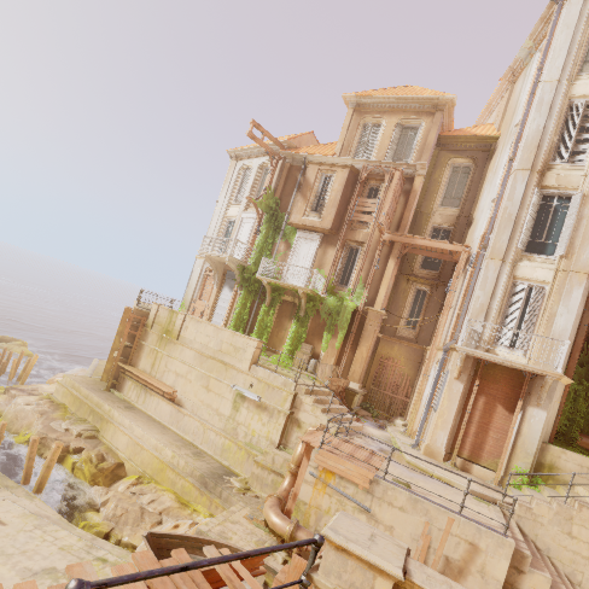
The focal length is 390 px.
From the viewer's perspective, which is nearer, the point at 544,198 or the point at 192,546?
the point at 192,546

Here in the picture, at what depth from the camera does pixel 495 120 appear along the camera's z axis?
2449 centimetres

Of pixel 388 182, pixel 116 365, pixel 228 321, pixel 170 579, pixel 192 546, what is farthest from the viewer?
pixel 228 321

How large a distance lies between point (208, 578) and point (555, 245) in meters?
17.4

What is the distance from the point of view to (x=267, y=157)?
26918mm

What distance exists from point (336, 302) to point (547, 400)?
34.9 feet

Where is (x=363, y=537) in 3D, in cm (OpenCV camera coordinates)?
(55, 195, 306)

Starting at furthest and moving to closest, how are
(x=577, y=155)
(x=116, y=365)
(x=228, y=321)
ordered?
1. (x=228, y=321)
2. (x=116, y=365)
3. (x=577, y=155)

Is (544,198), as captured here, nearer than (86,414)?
Yes

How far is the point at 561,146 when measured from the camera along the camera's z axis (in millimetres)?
16935

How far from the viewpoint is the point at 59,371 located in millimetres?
34549

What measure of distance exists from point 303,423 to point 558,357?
963 centimetres

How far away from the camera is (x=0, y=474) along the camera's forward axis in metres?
14.4

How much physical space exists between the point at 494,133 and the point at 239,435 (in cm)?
2100

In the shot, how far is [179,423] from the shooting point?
18440mm

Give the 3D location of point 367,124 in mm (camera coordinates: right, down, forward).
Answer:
(4343, -10328, 24718)

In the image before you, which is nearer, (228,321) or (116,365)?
(116,365)

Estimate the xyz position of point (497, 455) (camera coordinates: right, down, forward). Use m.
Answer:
(7.61, 6.13, 15.10)

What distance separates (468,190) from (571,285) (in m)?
9.54

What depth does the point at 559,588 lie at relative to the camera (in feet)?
31.8

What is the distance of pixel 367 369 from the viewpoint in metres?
22.6

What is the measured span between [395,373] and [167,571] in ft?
69.1

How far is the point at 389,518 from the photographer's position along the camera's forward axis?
10650mm
